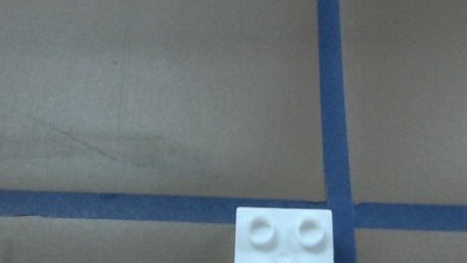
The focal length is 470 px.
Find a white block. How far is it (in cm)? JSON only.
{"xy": [283, 246], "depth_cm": 15.1}
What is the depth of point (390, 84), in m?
0.201
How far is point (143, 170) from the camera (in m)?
0.183
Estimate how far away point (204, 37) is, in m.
0.209
